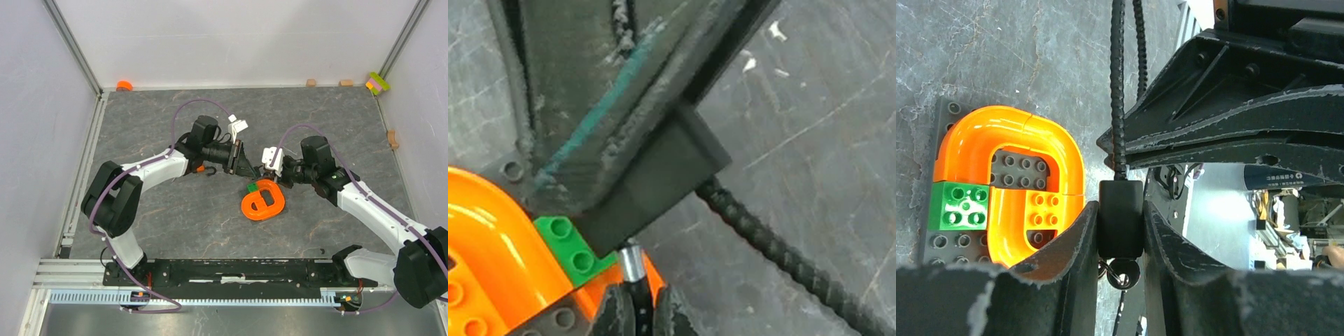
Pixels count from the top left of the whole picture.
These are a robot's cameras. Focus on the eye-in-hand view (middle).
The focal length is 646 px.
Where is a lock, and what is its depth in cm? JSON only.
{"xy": [672, 174], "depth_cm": 12.5}
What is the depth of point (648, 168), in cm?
12.5
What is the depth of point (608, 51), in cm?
11.3
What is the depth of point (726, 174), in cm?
31.0
